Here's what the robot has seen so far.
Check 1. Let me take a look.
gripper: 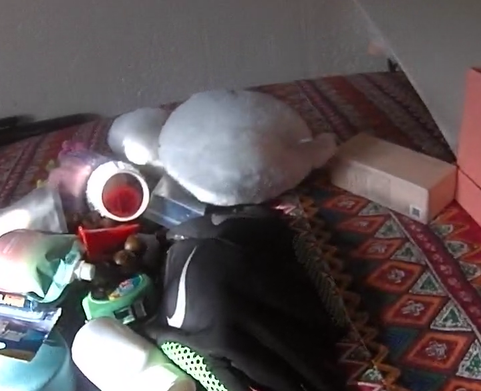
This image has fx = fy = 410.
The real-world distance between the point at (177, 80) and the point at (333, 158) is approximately 377 millimeters.
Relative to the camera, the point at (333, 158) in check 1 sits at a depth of 408 millimeters.
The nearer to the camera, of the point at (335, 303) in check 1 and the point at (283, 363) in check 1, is the point at (283, 363) in check 1.
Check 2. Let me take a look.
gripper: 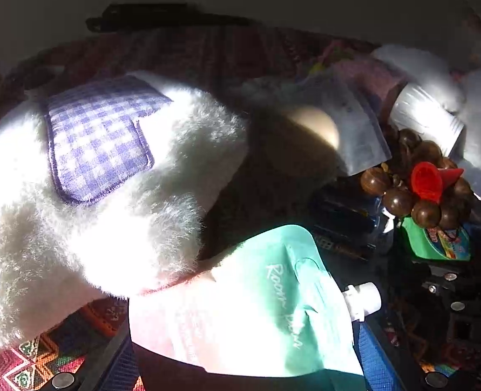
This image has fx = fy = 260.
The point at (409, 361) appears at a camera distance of 57 millimeters.
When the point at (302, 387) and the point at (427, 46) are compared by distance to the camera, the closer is the point at (302, 387).
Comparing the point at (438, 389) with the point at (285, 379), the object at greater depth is the point at (285, 379).
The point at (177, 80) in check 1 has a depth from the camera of 690 millimeters.
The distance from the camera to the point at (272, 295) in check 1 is 248 millimeters.
